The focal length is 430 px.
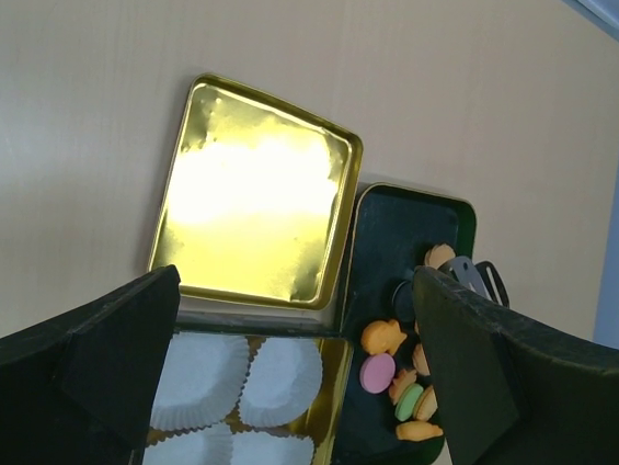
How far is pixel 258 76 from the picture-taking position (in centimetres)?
36.4

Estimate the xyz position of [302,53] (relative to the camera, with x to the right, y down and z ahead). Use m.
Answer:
(-0.006, -0.161, 0.384)

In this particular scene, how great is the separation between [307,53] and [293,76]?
0.03 metres

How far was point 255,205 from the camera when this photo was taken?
0.37m

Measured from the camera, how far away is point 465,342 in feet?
0.33

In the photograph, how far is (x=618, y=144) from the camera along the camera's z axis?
71.1 centimetres

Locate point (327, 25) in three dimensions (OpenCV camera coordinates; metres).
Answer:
(0.016, -0.192, 0.394)

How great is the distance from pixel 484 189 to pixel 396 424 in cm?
30.4

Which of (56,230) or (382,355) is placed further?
(382,355)

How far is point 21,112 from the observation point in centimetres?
28.0

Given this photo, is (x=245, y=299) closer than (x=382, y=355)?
Yes

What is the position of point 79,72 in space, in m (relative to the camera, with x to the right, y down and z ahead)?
(-0.160, -0.111, 0.295)

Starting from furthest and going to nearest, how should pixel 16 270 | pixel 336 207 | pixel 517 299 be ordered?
pixel 517 299 > pixel 336 207 > pixel 16 270

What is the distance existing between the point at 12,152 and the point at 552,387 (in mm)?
326

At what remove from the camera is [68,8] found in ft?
0.94

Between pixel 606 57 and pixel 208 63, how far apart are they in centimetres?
65.5

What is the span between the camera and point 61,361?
3.14 inches

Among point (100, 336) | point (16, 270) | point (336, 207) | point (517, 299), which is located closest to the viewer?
point (100, 336)

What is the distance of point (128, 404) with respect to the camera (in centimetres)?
10.8

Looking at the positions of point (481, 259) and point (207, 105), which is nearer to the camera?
point (207, 105)

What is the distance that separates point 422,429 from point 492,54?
45.1 centimetres

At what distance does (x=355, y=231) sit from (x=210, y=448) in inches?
8.88

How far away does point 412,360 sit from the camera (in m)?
0.48
